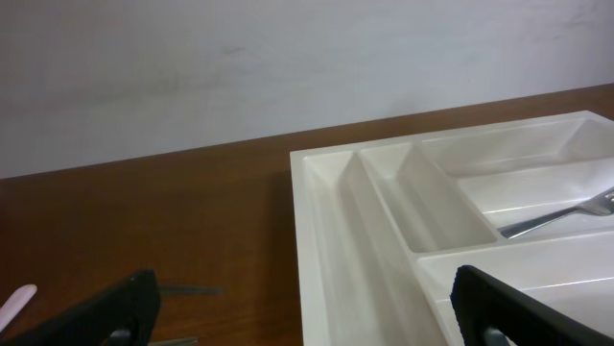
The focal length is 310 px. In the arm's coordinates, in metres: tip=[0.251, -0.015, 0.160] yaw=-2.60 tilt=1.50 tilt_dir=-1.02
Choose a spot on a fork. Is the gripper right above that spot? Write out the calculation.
Fork: at (598, 207)
Going straight down, the gripper lands: below the image
Error right in the image: about 0.306 m
Error up in the image: about 0.212 m
Image right, in the arm's axes = (cos(yaw), sin(yaw)) = (cos(-2.60), sin(-2.60)) = (-0.857, -0.516)
Image up, in the arm's axes = (-sin(yaw), cos(yaw)) = (0.516, -0.857)
Move = error right * image right + error up * image up = 0.306 * (-0.857, -0.516) + 0.212 * (0.516, -0.857) = (-0.153, -0.340) m
Target = tip + move = (0.251, -0.015) + (-0.153, -0.340) = (0.098, -0.355) m
Length of the move = sqrt((-0.153)^2 + (-0.340)^2) = 0.373 m
Lined up (within 0.02 m)? 0.373 >= 0.02, so no
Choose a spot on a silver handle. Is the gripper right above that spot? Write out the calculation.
Silver handle: at (519, 229)
Going straight down, the gripper lands: below the image
Error right in the image: about 0.208 m
Error up in the image: about 0.188 m
Image right, in the arm's axes = (cos(yaw), sin(yaw)) = (cos(-2.60), sin(-2.60)) = (-0.857, -0.516)
Image up, in the arm's axes = (-sin(yaw), cos(yaw)) = (0.516, -0.857)
Move = error right * image right + error up * image up = 0.208 * (-0.857, -0.516) + 0.188 * (0.516, -0.857) = (-0.081, -0.268) m
Target = tip + move = (0.251, -0.015) + (-0.081, -0.268) = (0.170, -0.283) m
Length of the move = sqrt((-0.081)^2 + (-0.268)^2) = 0.280 m
Lined up (within 0.02 m)? 0.280 >= 0.02, so no
